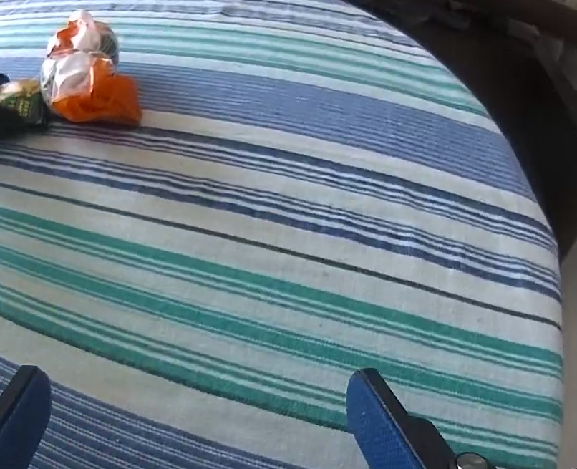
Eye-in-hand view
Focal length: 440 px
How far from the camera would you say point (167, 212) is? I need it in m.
About 0.180 m.
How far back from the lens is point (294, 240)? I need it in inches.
Roughly 6.9 in.
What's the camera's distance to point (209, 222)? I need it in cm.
That's 17.8 cm.
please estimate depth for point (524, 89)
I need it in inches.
Its depth is about 30.4 in.
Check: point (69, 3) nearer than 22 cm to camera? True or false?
false
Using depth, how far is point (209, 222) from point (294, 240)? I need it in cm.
Looks like 3.5 cm.
